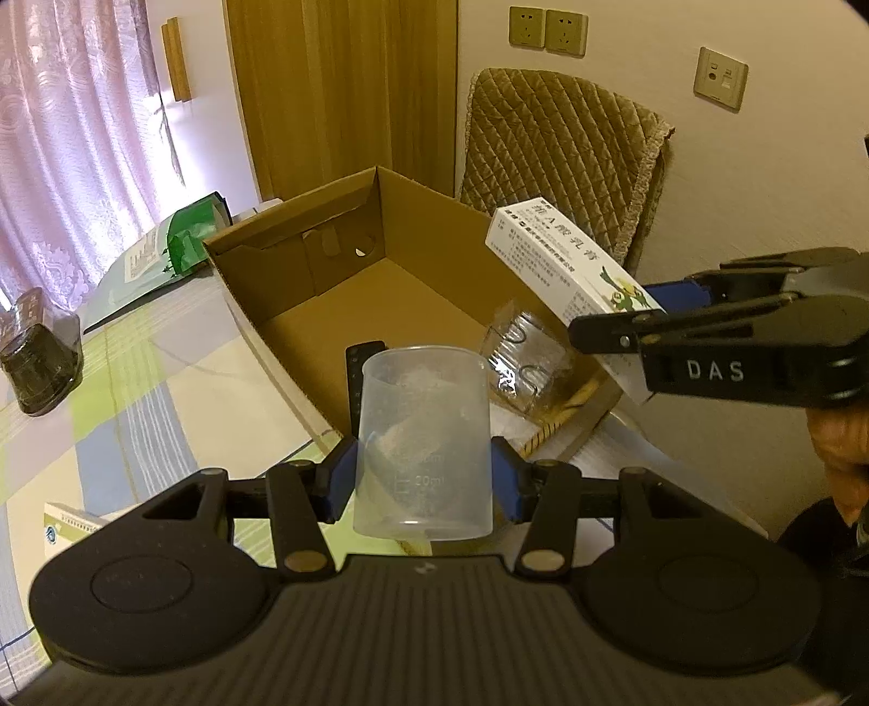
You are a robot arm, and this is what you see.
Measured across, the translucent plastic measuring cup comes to 46mm.
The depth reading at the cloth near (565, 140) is 626mm.
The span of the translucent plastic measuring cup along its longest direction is 69mm.
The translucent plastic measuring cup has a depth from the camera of 131mm.
